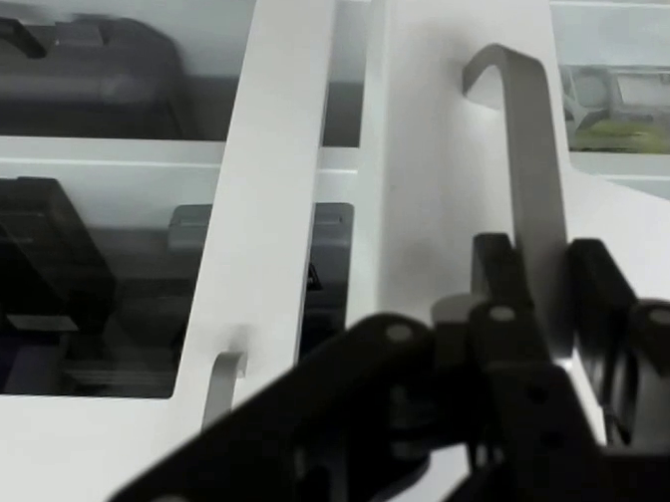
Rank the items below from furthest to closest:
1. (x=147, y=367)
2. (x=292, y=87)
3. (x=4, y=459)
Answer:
(x=147, y=367), (x=292, y=87), (x=4, y=459)

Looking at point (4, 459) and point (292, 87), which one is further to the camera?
point (292, 87)

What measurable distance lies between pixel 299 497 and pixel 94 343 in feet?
2.29

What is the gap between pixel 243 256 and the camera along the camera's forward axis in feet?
1.53

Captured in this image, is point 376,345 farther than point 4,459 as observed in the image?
No

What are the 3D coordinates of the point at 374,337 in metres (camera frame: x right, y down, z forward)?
(0.007, 0.014, 0.119)

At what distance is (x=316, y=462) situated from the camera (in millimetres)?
98

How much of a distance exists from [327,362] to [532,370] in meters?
0.03

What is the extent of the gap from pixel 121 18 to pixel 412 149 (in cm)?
59.4

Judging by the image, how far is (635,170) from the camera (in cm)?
54.5

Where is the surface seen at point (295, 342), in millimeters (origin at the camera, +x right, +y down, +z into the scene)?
(-22, 53, 435)

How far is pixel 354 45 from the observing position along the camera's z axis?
0.58 meters

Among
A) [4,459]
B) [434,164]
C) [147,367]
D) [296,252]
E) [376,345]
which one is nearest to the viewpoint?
[376,345]

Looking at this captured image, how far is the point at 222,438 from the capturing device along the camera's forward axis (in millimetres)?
98

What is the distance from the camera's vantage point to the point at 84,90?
685 mm

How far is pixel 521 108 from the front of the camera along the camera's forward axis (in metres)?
0.18

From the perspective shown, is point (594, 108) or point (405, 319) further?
point (594, 108)

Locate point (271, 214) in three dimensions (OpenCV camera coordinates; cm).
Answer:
(-4.0, -2.4, 48.0)

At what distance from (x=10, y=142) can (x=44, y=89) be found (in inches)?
4.42

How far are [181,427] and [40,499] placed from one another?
0.07 metres

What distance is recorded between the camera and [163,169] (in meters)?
0.58

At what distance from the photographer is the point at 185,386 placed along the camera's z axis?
423mm

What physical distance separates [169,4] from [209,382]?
1.394 ft
